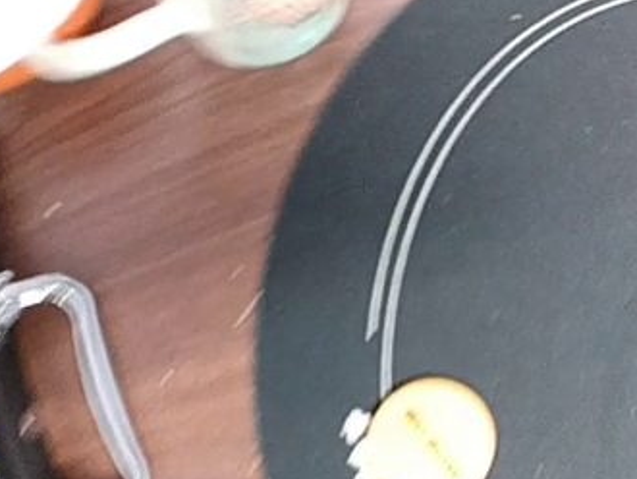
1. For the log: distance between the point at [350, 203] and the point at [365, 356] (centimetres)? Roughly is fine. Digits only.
6
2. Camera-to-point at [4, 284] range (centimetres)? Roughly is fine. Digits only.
24
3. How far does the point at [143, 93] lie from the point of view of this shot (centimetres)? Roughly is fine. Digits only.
28
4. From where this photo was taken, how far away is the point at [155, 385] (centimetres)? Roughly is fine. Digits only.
25
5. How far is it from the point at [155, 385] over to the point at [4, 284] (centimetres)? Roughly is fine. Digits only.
7
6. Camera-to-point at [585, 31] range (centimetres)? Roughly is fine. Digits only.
27
